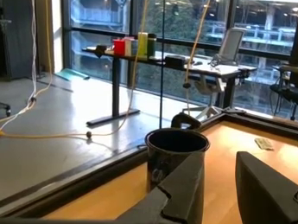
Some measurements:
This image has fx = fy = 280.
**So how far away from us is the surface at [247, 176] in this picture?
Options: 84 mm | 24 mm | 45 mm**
84 mm

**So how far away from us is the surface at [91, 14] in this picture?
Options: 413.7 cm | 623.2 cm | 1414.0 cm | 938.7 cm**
413.7 cm

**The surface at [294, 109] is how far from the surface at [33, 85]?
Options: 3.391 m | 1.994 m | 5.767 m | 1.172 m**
3.391 m

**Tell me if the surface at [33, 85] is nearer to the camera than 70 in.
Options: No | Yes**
No

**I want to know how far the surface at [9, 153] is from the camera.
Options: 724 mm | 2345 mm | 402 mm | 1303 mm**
2345 mm

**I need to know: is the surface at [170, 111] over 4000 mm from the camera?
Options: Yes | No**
No

